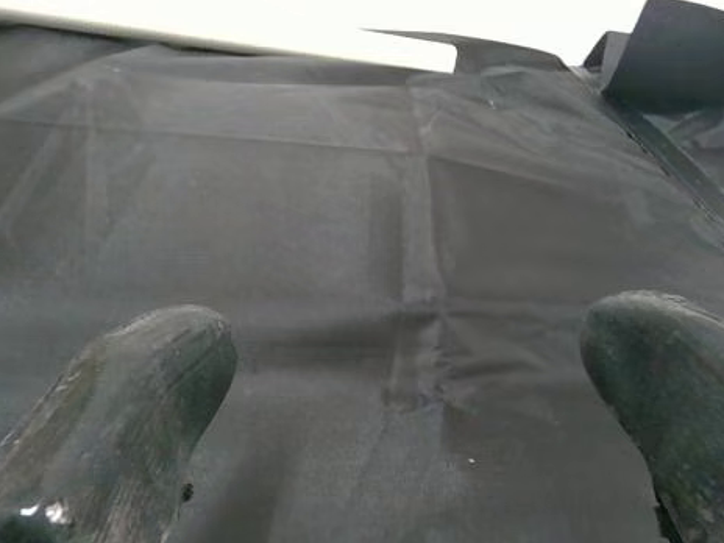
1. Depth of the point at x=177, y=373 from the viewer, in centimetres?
Approximately 7.9 cm.
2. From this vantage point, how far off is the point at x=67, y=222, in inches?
Around 8.6 in.
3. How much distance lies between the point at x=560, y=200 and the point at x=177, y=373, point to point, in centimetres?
About 22.8 cm, straight-line.
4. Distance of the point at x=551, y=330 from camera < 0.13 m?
Nope
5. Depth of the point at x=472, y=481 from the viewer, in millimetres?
Maybe 156 mm.
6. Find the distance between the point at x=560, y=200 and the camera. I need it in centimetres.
Roughly 27.4 cm from the viewpoint.
